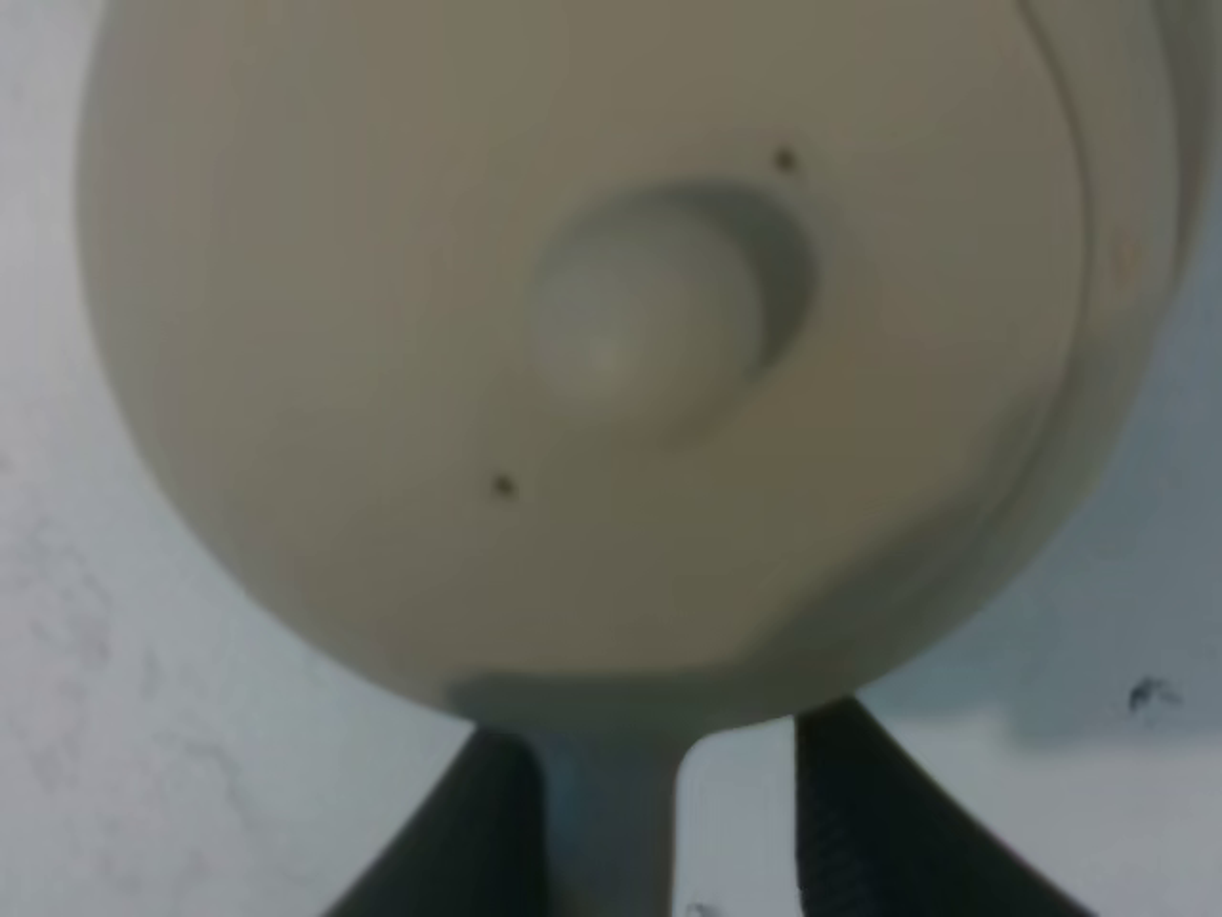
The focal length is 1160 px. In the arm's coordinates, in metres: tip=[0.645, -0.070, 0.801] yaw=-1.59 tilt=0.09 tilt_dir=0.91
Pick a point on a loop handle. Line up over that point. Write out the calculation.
Loop handle: at (611, 824)
Going straight down, the gripper lands at: (639, 750)
Error right in the picture ≈ -0.002 m
Error up in the picture ≈ 0.006 m (measured parallel to the ground, though from here the point appears below the landing spot)
Picture right, in the arm's axes = (cos(yaw), sin(yaw)) = (cos(-1.59), sin(-1.59)) = (-0.019, -1.000)
Picture up, in the arm's axes = (-sin(yaw), cos(yaw)) = (1.000, -0.019)
Move = error right · picture right + error up · picture up = -0.002 · (-0.019, -1.000) + 0.006 · (1.000, -0.019) = (0.006, 0.002) m
New position = tip + move = (0.645, -0.070) + (0.006, 0.002) = (0.651, -0.068) m
Distance to move = √(0.006² + 0.002²) = 0.006 m
Lined up to begin with (within 0.02 m)? 0.006 < 0.02, so yes
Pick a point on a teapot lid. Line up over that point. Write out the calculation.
Teapot lid: at (611, 325)
Going straight down, the gripper lands at: (639, 750)
Error right in the picture ≈ -0.003 m
Error up in the picture ≈ 0.050 m
Picture right, in the arm's axes = (cos(yaw), sin(yaw)) = (cos(-1.59), sin(-1.59)) = (-0.019, -1.000)
Picture up, in the arm's axes = (-sin(yaw), cos(yaw)) = (1.000, -0.019)
Move = error right · picture right + error up · picture up = -0.003 · (-0.019, -1.000) + 0.050 · (1.000, -0.019) = (0.050, 0.002) m
New position = tip + move = (0.645, -0.070) + (0.050, 0.002) = (0.695, -0.068) m
Distance to move = √(0.050² + 0.002²) = 0.050 m
Lined up to begin with (within 0.02 m)? 0.050 ≥ 0.02, so no
